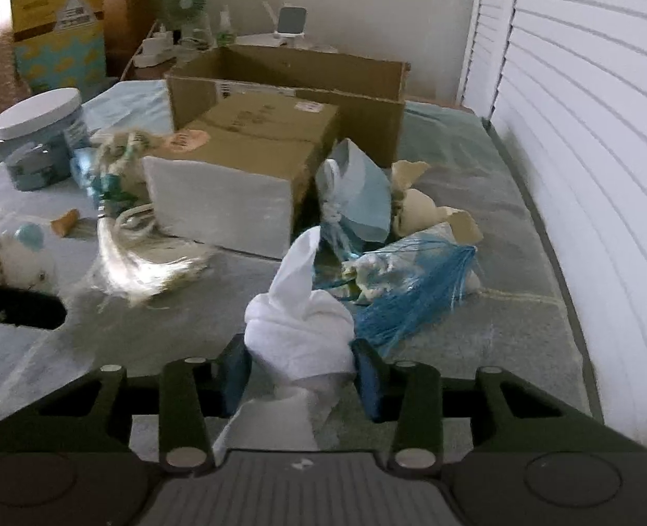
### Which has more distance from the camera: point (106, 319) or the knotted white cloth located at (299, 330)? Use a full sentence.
Comparing how far the knotted white cloth located at (299, 330) and point (106, 319) are from the camera, the farther is point (106, 319).

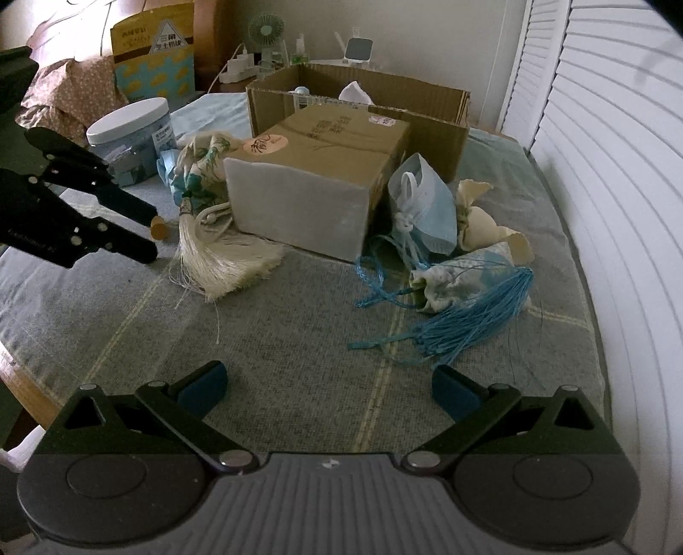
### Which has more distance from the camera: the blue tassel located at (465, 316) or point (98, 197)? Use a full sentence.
Comparing how far point (98, 197) and the blue tassel located at (465, 316) are from the camera, the farther is point (98, 197).

